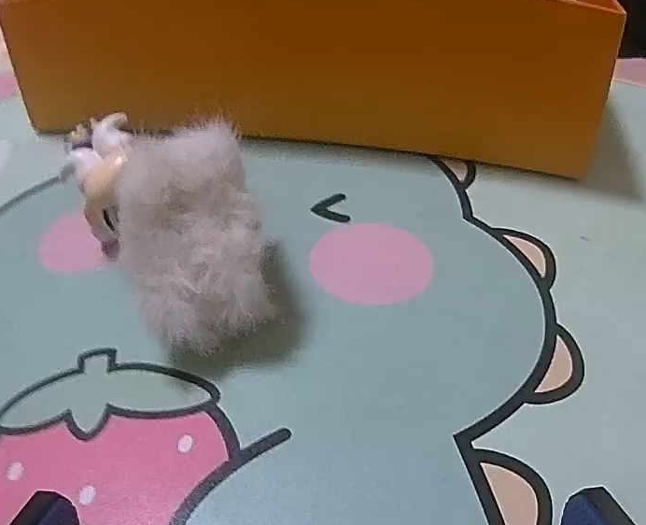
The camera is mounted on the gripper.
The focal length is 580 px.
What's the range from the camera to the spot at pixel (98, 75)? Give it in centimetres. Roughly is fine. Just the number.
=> 21
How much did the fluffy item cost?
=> The photo doesn't show a price, so I can't tell how much it cost.
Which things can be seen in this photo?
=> There is an orange box, a fluffy pale item with a small figurine-like piece attached, a mat with a cartoon print, and two dark gripper tips.
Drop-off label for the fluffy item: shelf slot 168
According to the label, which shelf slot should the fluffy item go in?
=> The label says it should go in shelf slot 168.
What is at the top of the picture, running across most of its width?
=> It is an orange box.
